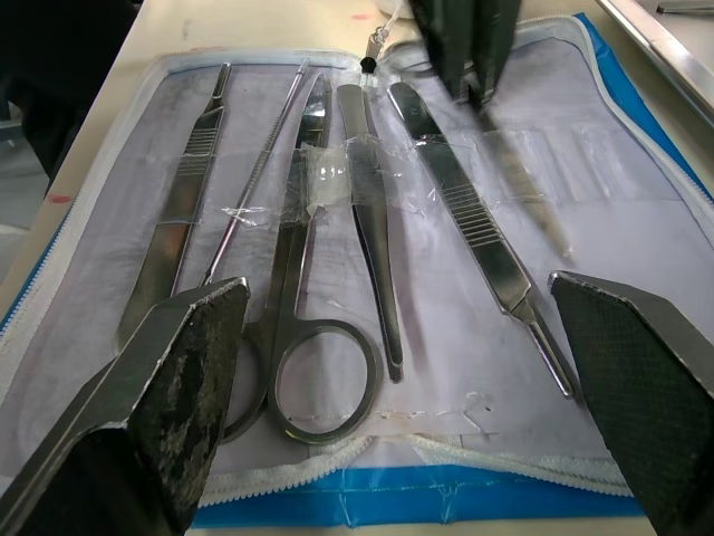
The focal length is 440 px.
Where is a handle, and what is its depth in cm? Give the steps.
Pixel: (296, 332)
Edge pixels: (314, 443), (334, 320)
Size in pixels = sqrt((334 - 314)^2 + (443 - 320)^2) = 125 px
Physical size: about 2.6 cm
Depth = focal length * physical size / size in pixels = 440 * 2.6 / 125 = 9.2 cm
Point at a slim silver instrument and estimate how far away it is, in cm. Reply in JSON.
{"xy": [507, 278], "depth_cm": 9.9}
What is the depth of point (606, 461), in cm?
7.5
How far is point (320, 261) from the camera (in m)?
0.107
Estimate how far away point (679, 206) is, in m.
0.104
